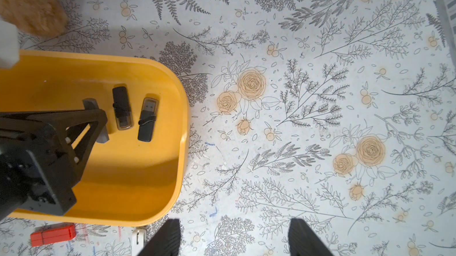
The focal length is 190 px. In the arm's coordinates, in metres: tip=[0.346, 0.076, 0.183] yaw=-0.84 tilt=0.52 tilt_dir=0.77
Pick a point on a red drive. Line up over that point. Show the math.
Red drive: at (51, 236)
Where the gripper would land: (238, 166)
Error right in the picture ≈ -0.252 m
Error up in the picture ≈ -0.087 m
Picture right, in the arm's axes = (cos(yaw), sin(yaw)) = (cos(-0.84), sin(-0.84)) = (0.667, -0.745)
Picture up, in the arm's axes = (-sin(yaw), cos(yaw)) = (0.745, 0.667)
Move = error right × picture right + error up × picture up = -0.252 × (0.667, -0.745) + (-0.087) × (0.745, 0.667) = (-0.233, 0.130) m
New position = tip + move = (0.346, 0.076) + (-0.233, 0.130) = (0.113, 0.206) m
Length of the move = √((-0.233)² + 0.130²) = 0.267 m
Lined up to begin with (within 0.02 m)? 0.267 ≥ 0.02, so no
